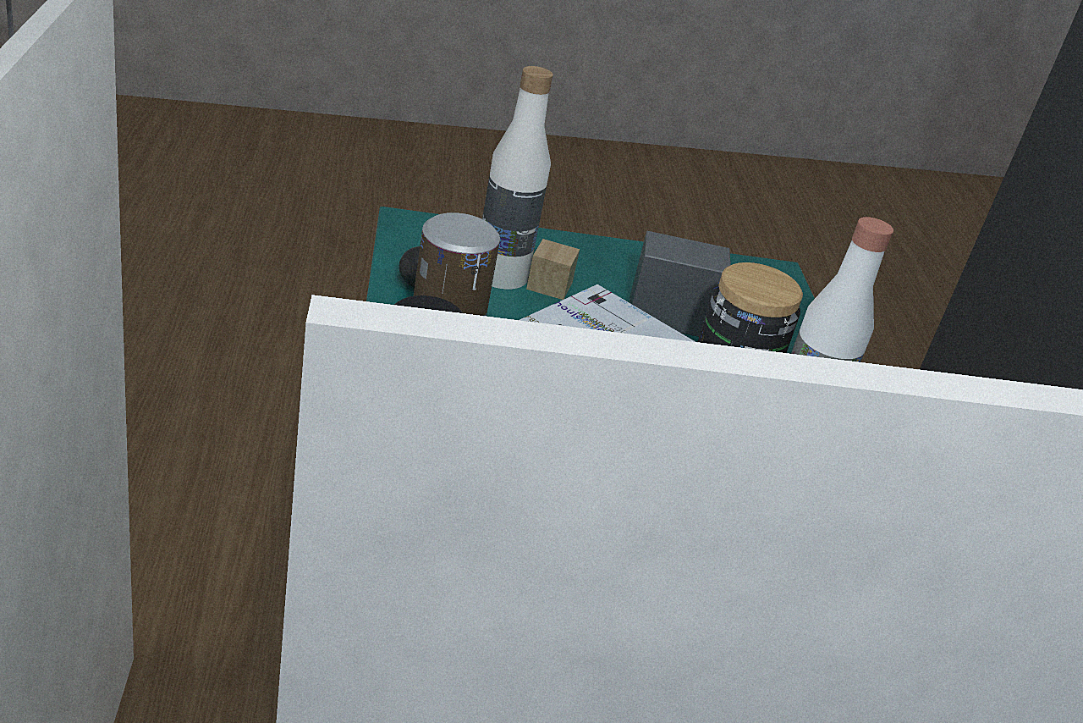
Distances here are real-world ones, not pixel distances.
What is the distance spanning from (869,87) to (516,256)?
2952mm

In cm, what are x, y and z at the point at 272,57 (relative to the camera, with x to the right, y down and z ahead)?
(-79.7, -90.0, 340.9)

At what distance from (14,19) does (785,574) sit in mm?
3299

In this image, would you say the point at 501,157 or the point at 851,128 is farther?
the point at 851,128

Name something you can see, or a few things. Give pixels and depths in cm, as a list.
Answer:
- bottle [519,180]: 115.6 cm
- block [678,280]: 118.2 cm

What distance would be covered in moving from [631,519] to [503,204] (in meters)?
0.718

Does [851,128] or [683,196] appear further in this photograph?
[851,128]

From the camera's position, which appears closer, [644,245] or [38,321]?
[38,321]

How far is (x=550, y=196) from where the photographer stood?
3.339 meters

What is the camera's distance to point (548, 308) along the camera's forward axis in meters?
1.083

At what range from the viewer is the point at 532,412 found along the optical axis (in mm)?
462

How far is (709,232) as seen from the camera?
333.2cm

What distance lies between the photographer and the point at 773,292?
1.055 meters

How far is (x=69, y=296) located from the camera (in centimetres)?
116.4

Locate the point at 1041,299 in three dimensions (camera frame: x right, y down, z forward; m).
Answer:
(0.547, -0.068, 1.257)

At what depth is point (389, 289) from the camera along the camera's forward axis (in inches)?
46.70

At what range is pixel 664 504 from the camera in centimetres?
49.4

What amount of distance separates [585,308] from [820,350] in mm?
225
